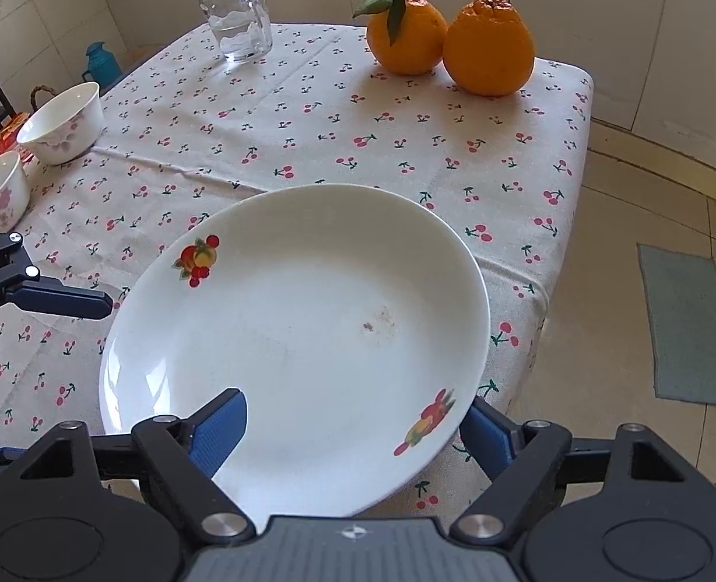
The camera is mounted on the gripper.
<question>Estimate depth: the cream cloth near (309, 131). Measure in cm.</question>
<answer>34.8 centimetres</answer>
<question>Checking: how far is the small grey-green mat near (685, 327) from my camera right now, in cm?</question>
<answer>75.3 centimetres</answer>
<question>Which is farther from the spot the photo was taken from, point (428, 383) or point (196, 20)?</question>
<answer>Point (196, 20)</answer>
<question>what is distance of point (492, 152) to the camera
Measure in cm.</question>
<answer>31.0 centimetres</answer>
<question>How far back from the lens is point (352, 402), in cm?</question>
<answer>18.1 centimetres</answer>
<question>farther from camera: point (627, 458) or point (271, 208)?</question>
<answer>Point (271, 208)</answer>
